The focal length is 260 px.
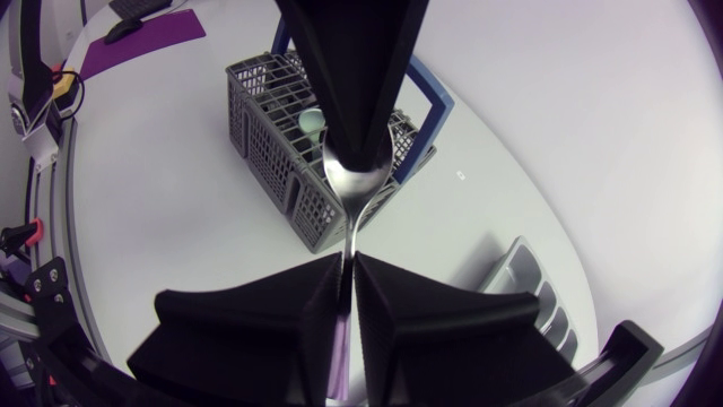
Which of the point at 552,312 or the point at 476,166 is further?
the point at 476,166

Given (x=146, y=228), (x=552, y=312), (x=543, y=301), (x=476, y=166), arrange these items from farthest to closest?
(x=476, y=166), (x=543, y=301), (x=552, y=312), (x=146, y=228)

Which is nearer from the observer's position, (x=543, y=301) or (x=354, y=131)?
(x=354, y=131)

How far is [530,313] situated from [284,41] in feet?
1.067

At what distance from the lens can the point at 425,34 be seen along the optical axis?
2.162 ft

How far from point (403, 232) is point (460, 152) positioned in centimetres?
25.9

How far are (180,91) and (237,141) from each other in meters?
0.193

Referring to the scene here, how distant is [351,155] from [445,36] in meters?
0.727

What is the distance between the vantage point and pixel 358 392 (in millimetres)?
218

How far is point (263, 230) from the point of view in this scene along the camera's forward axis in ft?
0.948

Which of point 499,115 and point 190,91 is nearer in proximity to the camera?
point 190,91

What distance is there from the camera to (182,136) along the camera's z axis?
1.028 ft

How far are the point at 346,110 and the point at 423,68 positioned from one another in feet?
0.373

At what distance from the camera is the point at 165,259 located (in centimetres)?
22.7

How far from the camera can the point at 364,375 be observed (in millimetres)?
231

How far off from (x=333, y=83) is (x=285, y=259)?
0.233 metres

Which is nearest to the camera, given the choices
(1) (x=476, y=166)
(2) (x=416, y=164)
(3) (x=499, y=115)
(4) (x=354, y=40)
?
(4) (x=354, y=40)

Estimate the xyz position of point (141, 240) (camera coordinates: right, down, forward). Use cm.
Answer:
(-24.6, 5.8, 22.4)

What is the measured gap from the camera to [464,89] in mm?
650

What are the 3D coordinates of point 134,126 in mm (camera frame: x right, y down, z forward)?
(-343, -102, 290)

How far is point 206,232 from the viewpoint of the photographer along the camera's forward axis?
26.2 cm

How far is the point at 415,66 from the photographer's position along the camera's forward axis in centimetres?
16.8

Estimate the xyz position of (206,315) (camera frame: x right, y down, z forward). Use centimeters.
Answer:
(-2.8, 2.4, 3.9)
